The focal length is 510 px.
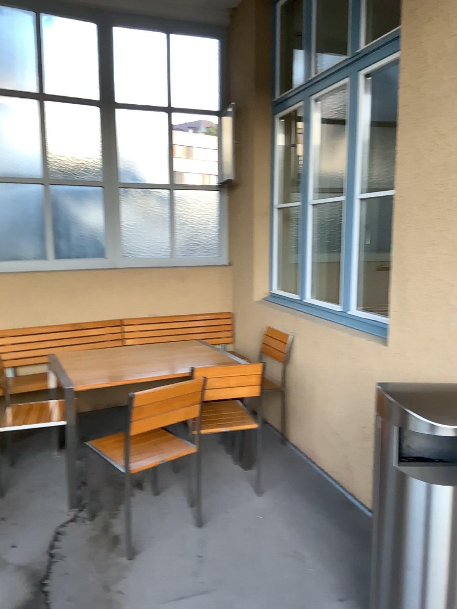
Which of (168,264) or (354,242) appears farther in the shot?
(168,264)

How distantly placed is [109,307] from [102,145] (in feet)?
4.78

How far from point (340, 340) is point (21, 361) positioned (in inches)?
104

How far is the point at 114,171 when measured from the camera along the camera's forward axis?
15.1 ft

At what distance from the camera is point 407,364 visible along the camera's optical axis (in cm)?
254

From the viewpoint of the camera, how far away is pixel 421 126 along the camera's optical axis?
2332 millimetres

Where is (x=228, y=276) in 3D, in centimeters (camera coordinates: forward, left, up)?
(497, -1, 21)

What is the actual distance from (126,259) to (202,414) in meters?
2.02

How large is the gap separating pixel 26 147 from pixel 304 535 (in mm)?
3653

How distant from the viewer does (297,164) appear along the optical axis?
4.39 m

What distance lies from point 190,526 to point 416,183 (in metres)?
2.12

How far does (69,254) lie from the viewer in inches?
179

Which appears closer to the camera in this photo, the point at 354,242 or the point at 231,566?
the point at 231,566

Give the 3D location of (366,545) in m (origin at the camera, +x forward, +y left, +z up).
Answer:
(2.56, -0.70, -1.25)

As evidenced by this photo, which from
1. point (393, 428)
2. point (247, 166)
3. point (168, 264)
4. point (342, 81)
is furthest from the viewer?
point (168, 264)

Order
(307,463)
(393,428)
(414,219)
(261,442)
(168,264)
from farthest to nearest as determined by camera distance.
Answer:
(168,264) > (261,442) > (307,463) > (414,219) > (393,428)

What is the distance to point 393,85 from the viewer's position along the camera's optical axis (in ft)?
10.1

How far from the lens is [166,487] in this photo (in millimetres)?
3141

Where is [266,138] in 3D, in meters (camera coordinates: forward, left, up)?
(4.32, -0.33, 1.37)

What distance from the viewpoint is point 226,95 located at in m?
4.66

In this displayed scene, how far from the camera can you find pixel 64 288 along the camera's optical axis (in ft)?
14.5

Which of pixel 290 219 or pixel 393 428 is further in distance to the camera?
pixel 290 219

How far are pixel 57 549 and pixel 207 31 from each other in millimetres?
4367
